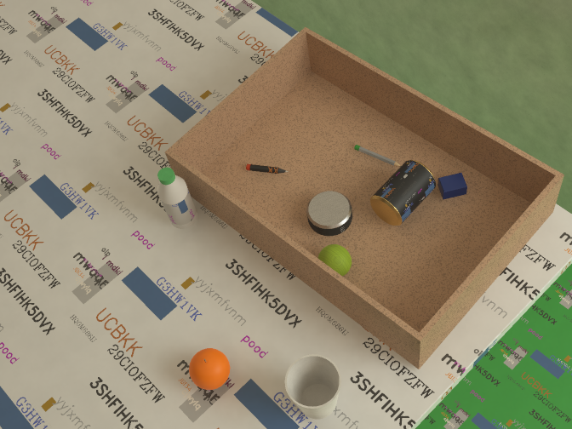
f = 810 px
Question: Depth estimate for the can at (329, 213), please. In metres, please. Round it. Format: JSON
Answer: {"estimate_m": 1.5}

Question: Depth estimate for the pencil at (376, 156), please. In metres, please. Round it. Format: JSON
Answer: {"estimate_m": 1.6}

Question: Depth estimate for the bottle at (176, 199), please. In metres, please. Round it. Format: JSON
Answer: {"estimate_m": 1.5}

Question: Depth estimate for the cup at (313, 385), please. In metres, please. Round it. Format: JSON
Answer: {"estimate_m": 1.4}

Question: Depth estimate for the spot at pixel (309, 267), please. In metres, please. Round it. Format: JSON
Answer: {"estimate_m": 1.4}

